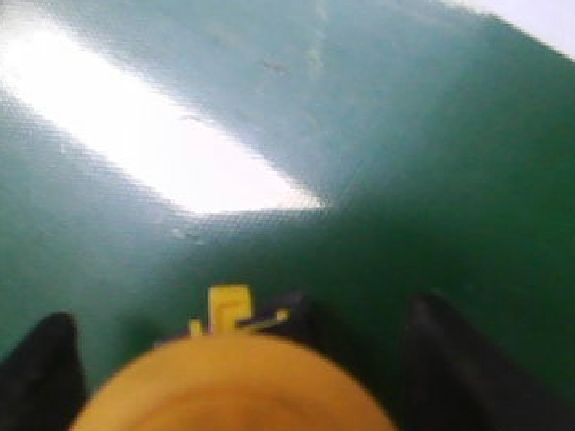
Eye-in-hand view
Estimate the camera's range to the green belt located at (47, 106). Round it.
15 cm
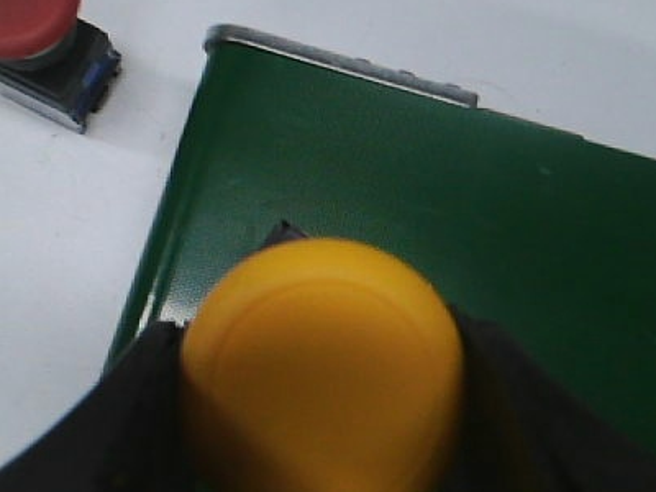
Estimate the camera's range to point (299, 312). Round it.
11 cm
